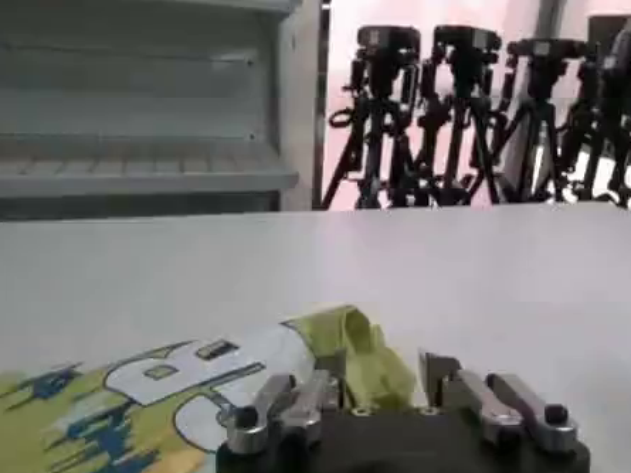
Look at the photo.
(1) Please give distance of the spot at pixel (546,80) from the spot at pixel (618,77).
A. 0.24 meters B. 0.16 meters C. 0.11 meters
Solution: A
(2) From where this photo was taken, how far away is the spot at pixel (535,191)?
A. 2.45 meters B. 4.22 meters C. 1.43 meters
Solution: C
(3) how about the spot at pixel (546,80), is it farther than 0.6 meters from the camera
A. No B. Yes
Solution: B
(4) Say which is more distant from the camera: the spot at pixel (618,77) or the spot at pixel (138,225).
A. the spot at pixel (138,225) B. the spot at pixel (618,77)
Solution: B
